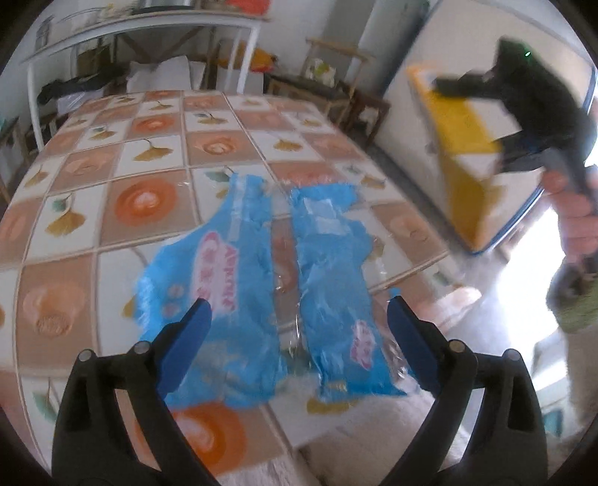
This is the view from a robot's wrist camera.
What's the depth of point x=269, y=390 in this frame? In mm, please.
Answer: 114
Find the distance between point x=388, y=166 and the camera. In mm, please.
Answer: 1613
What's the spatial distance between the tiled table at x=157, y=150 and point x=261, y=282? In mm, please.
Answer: 223
